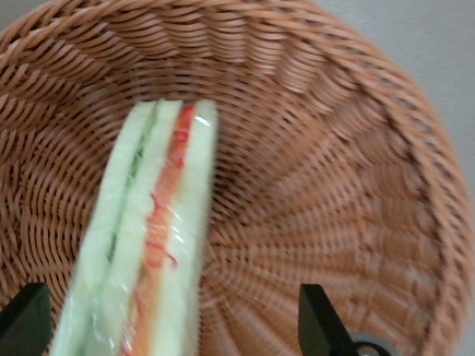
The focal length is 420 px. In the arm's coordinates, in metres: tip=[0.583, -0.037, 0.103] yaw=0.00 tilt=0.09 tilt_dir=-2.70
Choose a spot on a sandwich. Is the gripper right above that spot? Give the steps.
Sandwich: at (143, 258)
Going straight down, the gripper lands at: (181, 276)
Offset right in the picture ≈ -0.016 m
Offset up in the picture ≈ 0.007 m
Picture right, in the arm's axes = (cos(yaw), sin(yaw)) = (cos(0.00), sin(0.00)) = (1.000, 0.000)
Picture up, in the arm's axes = (-sin(yaw), cos(yaw)) = (0.000, 1.000)
Move = offset right × picture right + offset up × picture up = -0.016 × (1.000, 0.000) + 0.007 × (0.000, 1.000) = (-0.016, 0.007) m
Target = tip + move = (0.583, -0.037) + (-0.016, 0.007) = (0.567, -0.030) m
Length of the move = √((-0.016)² + 0.007²) = 0.017 m
Lined up (within 0.02 m)? 0.017 < 0.02, so yes
